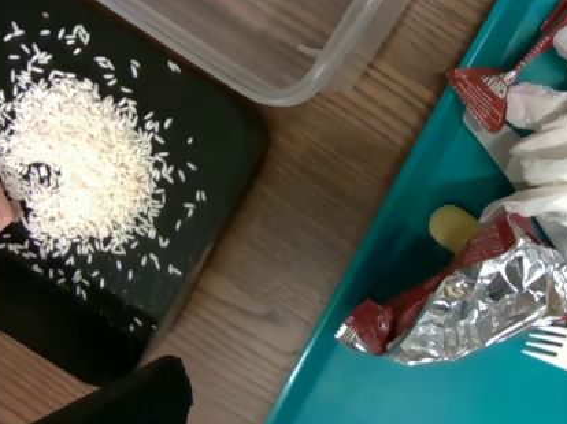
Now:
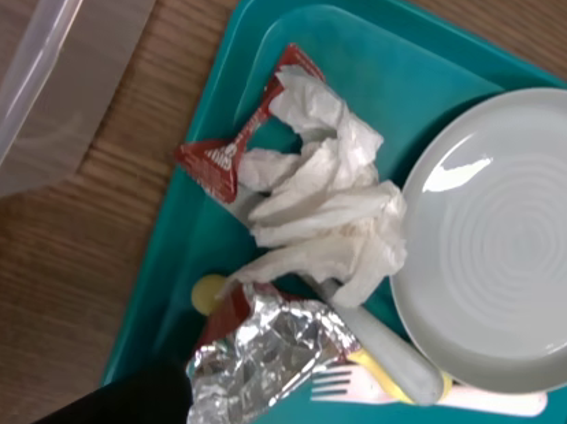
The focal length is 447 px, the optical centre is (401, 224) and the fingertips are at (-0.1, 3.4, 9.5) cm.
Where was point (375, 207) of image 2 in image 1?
out of view
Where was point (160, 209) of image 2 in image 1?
[420, 133]
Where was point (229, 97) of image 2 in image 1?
[507, 26]
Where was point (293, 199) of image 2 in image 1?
[563, 137]
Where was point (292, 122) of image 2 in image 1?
out of view
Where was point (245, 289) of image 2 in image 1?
[509, 219]
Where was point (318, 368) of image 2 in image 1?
[539, 322]
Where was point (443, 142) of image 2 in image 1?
out of view
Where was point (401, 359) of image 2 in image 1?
out of view
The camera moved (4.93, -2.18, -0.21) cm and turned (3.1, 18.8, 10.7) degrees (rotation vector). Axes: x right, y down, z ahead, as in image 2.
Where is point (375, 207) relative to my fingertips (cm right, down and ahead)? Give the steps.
In image 1: out of view, so can't triangulate
Depth ≈ 20.4 cm
Right of the camera = (x − centre x) × depth ÷ focal length = (375 − 401) × 20.4 ÷ 447 = -1.2 cm
Down from the camera = (y − centre y) × depth ÷ focal length = (207 − 224) × 20.4 ÷ 447 = -0.8 cm
From the fingertips = (right, down, depth) − fingertips = (-1.2, -0.8, 20.4) − (-0.1, 3.4, 9.5) = (-1.1, -4.2, 10.9) cm
Between the fingers? no
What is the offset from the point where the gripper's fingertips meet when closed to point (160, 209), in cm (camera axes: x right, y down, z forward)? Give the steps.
In image 1: (420, 133)
Lens distortion: small
With the camera's turn undone = (420, 133) rotated by (-3.1, -18.8, -10.7) degrees = (255, 166)
Parallax in x = 255 − 160 = 95 px
Pixels from centre = 255 − 401 = -146 px
Depth = (focal length × move right − pixels from centre × move ahead) ÷ parallax = (447 × 4.93 − (-146) × (-0.21)) ÷ 95 = (2203.71 − 30.66) ÷ 95 = 2173.05 ÷ 95 = 22.9 cm
Right of the camera = (x − centre x) × depth ÷ focal length = (160 − 401) × 22.9 ÷ 447 = -12.3 cm
Down from the camera = (y − centre y) × depth ÷ focal length = (209 − 224) × 22.9 ÷ 447 = -0.8 cm
From the fingertips = (right, down, depth) − fingertips = (-12.3, -0.8, 22.9) − (-0.1, 3.4, 9.5) = (-12.2, -4.2, 13.4) cm
Between the fingers? no
